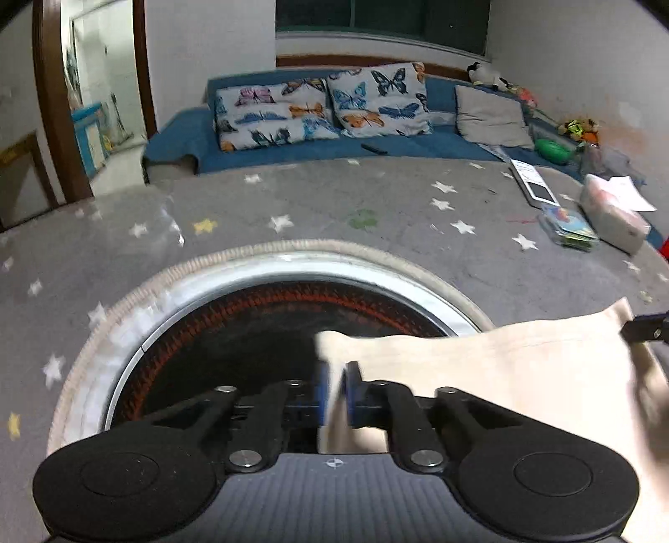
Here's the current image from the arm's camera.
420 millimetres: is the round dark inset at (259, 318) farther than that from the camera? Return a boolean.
False
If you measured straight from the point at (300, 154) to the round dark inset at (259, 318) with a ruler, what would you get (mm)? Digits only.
1243
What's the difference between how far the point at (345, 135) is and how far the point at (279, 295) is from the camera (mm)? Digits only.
1267
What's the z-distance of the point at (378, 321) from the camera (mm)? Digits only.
222
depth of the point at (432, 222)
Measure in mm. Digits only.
317
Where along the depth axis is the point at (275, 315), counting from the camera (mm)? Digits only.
224
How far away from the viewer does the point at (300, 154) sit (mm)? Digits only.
1281
